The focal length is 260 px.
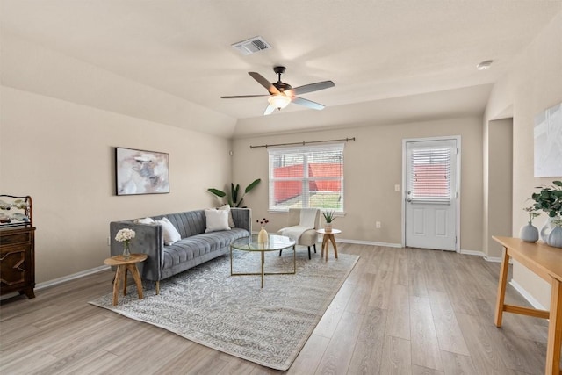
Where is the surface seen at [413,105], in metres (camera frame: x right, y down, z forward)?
(2.31, -1.43, 4.53)

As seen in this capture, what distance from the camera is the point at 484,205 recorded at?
4402mm

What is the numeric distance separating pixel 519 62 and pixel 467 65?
1.64ft

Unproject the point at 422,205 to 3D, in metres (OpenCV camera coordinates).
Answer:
(2.70, 0.33, 4.93)

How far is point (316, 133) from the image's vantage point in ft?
18.9

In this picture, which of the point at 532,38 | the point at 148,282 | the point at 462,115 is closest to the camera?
the point at 532,38

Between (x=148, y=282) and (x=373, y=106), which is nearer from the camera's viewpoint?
(x=148, y=282)

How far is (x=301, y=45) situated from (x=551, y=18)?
7.17ft

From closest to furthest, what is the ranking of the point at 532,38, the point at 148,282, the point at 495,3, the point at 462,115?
the point at 495,3, the point at 532,38, the point at 148,282, the point at 462,115

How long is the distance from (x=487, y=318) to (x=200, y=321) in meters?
2.65

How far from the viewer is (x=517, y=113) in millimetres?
3059

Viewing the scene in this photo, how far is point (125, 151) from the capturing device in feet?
13.5

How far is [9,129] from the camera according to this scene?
2.96 meters

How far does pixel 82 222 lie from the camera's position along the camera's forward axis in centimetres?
364

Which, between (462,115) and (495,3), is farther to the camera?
(462,115)

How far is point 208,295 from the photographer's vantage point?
9.52 ft

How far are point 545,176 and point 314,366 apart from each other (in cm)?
264

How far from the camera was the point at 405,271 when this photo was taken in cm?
369

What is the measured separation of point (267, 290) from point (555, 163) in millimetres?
2984

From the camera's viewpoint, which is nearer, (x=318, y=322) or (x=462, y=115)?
(x=318, y=322)

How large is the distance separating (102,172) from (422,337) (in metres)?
4.47

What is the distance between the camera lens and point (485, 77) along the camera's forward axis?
12.0 ft

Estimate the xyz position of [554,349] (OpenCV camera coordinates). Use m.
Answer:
(1.60, 0.95, 1.52)
